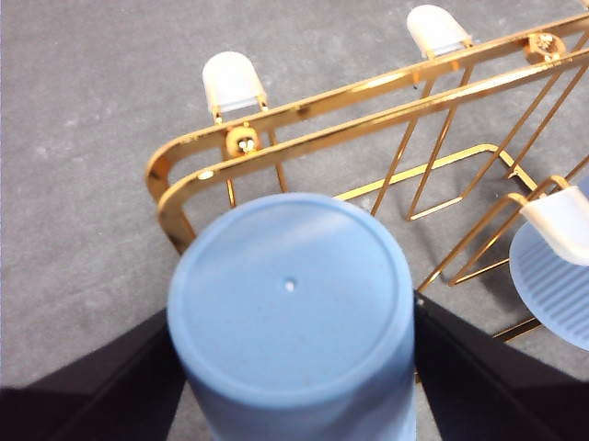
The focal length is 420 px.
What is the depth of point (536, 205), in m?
0.130
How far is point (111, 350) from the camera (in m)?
0.093
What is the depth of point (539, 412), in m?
0.070
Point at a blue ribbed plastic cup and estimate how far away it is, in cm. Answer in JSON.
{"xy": [291, 302], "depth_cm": 9.0}
